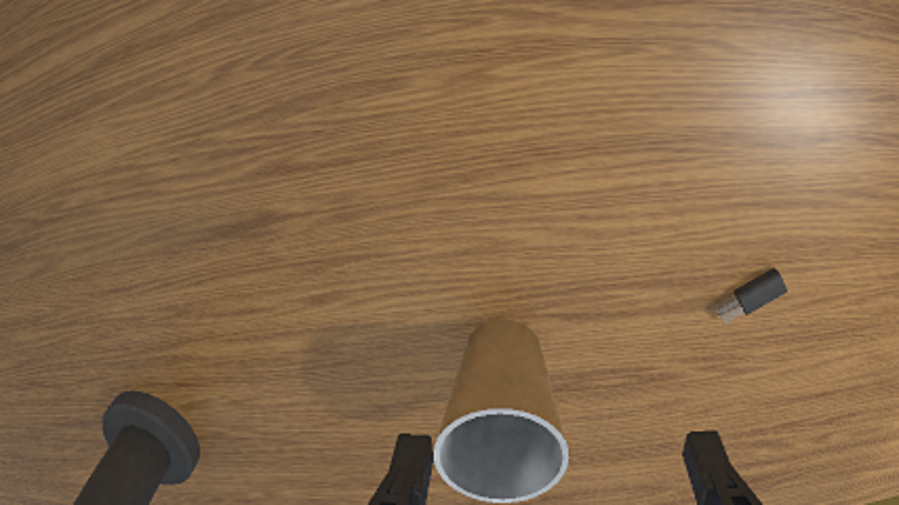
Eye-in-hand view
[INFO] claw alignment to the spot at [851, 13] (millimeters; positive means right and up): (171, 131)
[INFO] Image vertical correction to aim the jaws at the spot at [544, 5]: up
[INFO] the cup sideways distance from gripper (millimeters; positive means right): -22
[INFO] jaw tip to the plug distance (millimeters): 218
